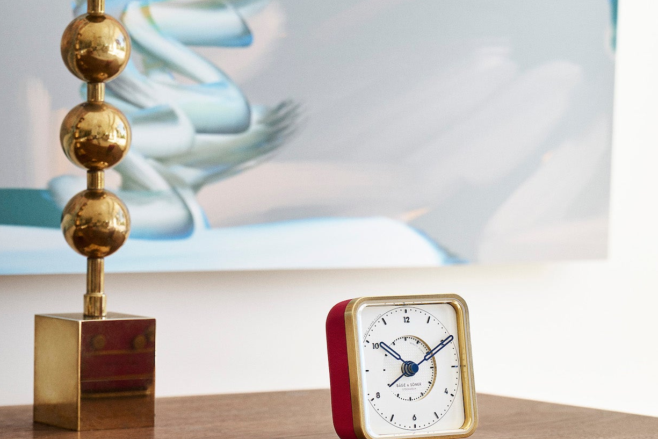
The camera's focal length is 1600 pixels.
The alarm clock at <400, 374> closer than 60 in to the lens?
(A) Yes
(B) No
A
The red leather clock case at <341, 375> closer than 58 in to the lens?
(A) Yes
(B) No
A
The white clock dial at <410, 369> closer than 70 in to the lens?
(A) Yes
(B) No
A
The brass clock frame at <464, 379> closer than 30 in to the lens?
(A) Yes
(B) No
B
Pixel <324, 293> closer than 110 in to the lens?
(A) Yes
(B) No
A
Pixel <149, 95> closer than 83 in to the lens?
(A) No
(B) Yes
B
